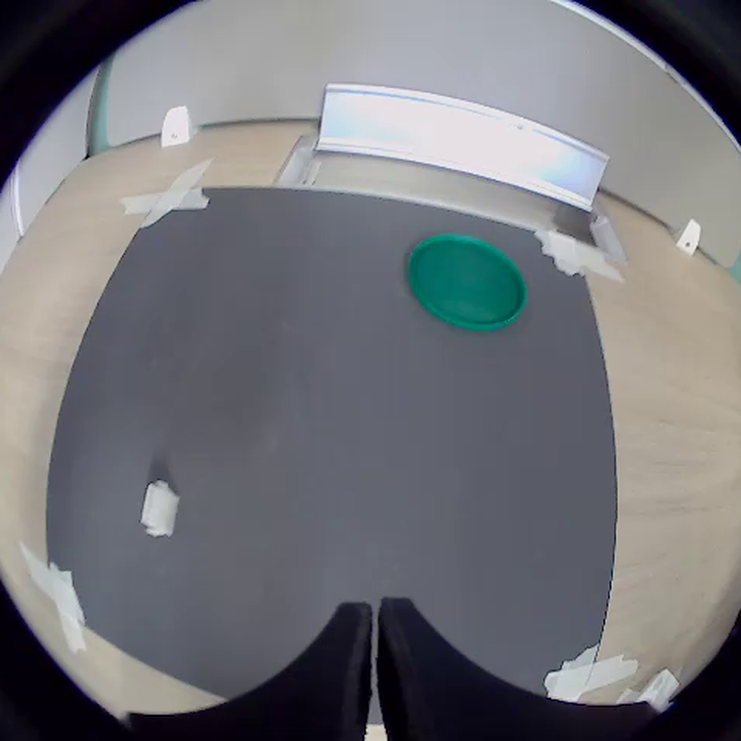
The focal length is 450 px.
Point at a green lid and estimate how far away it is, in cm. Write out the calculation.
Location: (465, 281)
Opposite edges: (411, 255), (522, 310)
Span in the image = √((522 - 411)² + (310 - 255)²) = 124 px
Physical span ≈ 8.8 cm
Distance from the camera = focal length · physical span / span in the image = 450 · 8.8 / 124 = 31.9 cm
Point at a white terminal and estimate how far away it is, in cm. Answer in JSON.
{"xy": [161, 507], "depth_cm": 18.9}
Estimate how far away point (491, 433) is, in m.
0.253
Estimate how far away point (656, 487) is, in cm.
25.2
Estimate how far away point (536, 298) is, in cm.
30.8
